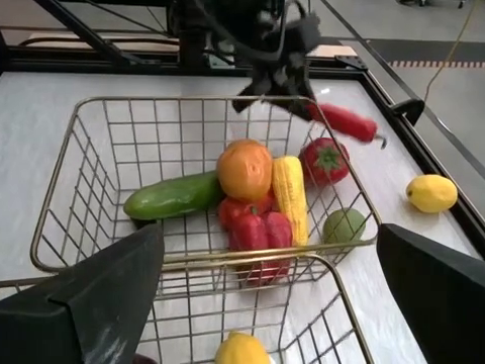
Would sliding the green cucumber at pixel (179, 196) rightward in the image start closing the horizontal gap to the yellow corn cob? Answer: yes
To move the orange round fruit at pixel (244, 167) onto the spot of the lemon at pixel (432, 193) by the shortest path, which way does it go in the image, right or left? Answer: right
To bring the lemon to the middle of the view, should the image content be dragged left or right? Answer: left
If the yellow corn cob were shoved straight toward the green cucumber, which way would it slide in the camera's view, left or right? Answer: left
